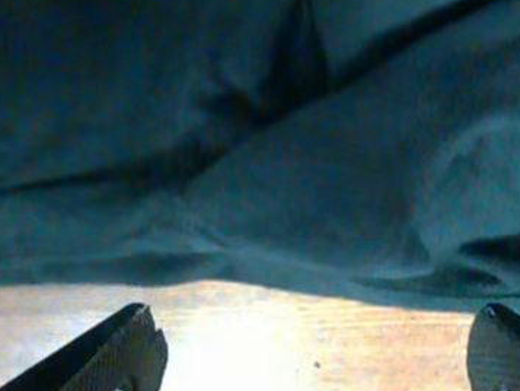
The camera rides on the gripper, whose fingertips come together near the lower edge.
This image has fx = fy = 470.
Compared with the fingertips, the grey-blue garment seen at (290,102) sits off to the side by 0.3 in to the left.
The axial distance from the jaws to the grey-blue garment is 4.0 in.
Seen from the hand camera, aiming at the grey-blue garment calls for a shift up.
